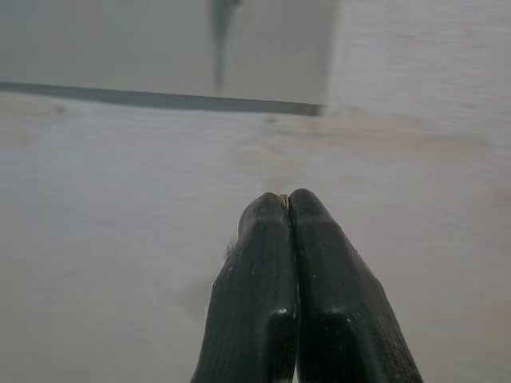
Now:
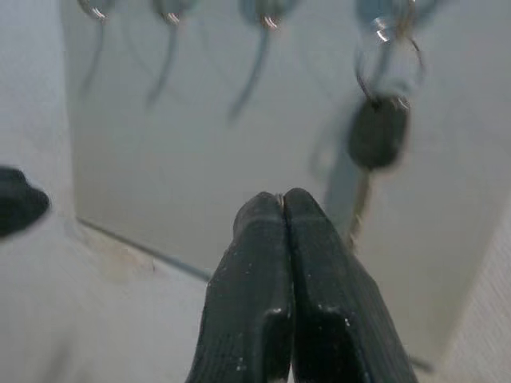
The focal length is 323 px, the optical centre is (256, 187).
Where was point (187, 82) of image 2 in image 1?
out of view
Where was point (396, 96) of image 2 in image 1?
out of view
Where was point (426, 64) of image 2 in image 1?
out of view
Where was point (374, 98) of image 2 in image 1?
out of view
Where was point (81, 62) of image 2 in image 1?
out of view
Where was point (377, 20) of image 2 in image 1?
out of view
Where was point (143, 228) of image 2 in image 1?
out of view
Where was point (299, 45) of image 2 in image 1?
out of view
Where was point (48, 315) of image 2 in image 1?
out of view
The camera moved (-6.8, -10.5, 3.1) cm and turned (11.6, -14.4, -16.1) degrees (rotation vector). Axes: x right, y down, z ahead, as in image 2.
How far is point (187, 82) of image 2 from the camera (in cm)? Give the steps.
Match in image 1: out of view, so can't triangulate
Depth: about 20.0 cm
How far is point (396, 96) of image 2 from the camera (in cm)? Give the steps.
Match in image 1: out of view, so can't triangulate
Depth: about 14.8 cm
